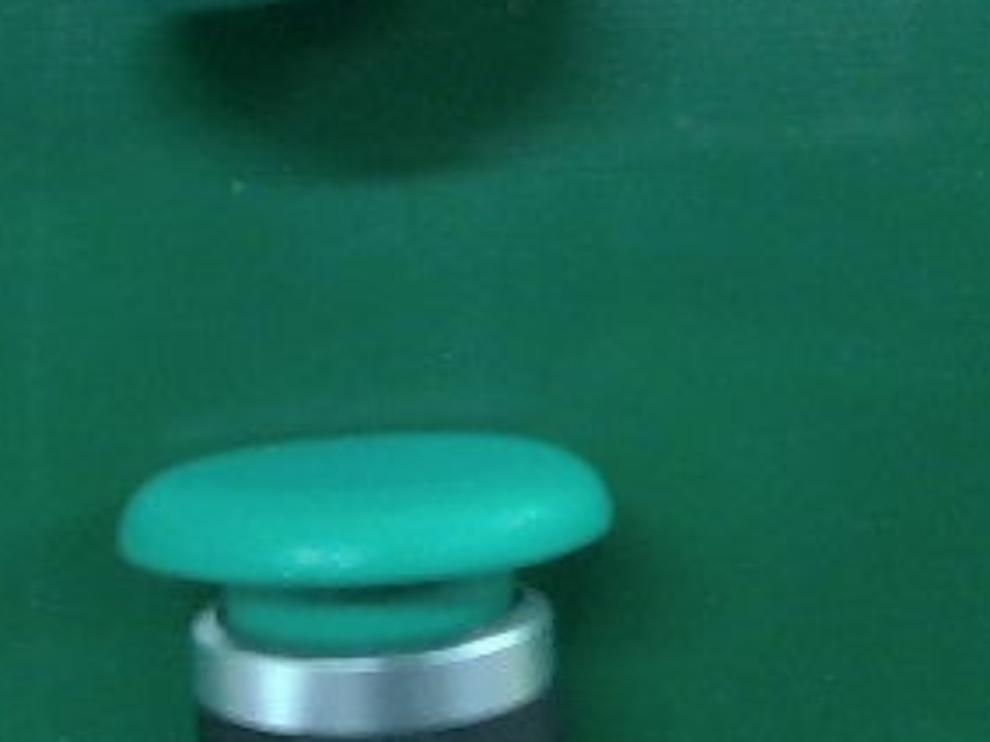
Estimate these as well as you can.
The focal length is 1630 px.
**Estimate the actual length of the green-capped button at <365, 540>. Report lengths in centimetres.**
3.8 cm

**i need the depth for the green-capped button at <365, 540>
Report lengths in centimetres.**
12.0 cm

